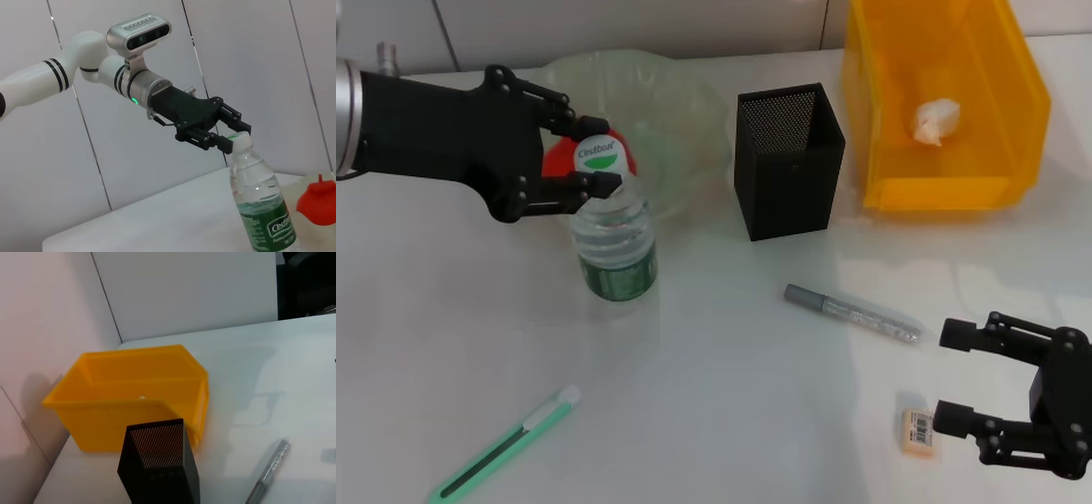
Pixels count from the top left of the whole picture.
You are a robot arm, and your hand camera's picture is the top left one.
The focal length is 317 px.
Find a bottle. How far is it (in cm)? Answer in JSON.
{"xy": [259, 202], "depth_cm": 39.8}
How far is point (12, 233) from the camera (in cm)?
83.8
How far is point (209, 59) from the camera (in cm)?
97.3
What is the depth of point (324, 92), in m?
0.66
